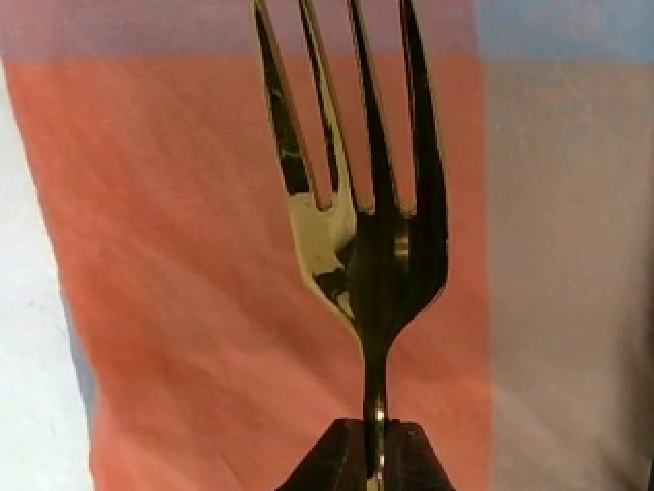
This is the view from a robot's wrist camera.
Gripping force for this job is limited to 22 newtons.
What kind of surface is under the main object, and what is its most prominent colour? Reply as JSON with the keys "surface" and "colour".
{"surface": "cloth", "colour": "orange-red"}
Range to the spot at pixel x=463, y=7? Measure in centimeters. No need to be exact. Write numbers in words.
Thirteen centimetres.
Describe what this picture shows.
A shiny gold-coloured fork is seen from above over a cloth with orange-red, beige, purple and blue areas, with a dark gripper part at the bottom edge.
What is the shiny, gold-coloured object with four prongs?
A fork
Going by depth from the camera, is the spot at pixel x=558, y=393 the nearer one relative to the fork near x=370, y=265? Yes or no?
No.
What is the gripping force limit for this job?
The gripping force limit is 22 newtons.
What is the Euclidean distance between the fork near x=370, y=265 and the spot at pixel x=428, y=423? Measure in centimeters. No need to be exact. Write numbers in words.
Five centimetres.
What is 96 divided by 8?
96 divided by 8 is 12.
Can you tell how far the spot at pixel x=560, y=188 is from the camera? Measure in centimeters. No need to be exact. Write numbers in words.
Fourteen centimetres.
